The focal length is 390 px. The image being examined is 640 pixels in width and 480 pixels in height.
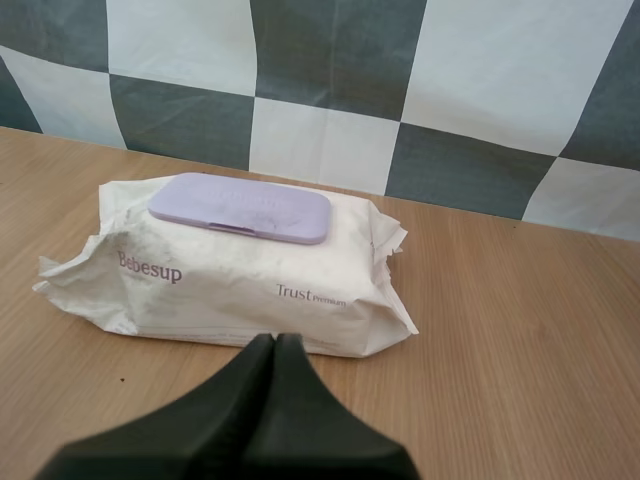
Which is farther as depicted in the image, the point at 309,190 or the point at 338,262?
the point at 309,190

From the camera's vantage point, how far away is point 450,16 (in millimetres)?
326

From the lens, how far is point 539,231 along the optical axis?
0.414 metres

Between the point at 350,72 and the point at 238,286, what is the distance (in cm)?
25.4

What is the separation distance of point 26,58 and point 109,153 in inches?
5.10

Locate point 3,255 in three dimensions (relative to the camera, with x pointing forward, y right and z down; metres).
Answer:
(0.289, -0.240, 0.009)

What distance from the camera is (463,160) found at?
1.318ft

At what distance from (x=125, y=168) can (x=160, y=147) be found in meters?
0.048

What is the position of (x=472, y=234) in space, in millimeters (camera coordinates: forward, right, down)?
(394, 153, -10)

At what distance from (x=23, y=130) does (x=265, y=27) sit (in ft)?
1.043

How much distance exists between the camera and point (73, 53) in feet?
1.326

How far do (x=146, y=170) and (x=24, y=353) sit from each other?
235 mm

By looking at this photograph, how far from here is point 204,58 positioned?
0.393m

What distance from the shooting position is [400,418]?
22.5 centimetres

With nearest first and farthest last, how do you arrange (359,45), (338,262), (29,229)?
(338,262)
(29,229)
(359,45)

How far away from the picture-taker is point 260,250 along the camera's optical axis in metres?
0.221

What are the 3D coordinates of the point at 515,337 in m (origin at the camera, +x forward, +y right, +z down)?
(0.287, 0.144, 0.070)

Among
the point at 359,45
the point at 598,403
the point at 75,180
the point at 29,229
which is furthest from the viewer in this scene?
the point at 75,180

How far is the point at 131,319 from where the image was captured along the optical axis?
24.1 cm

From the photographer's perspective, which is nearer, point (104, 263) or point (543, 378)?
point (104, 263)

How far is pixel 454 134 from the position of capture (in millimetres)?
387

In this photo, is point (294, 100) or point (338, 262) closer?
point (338, 262)

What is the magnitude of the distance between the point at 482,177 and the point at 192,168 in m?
0.315
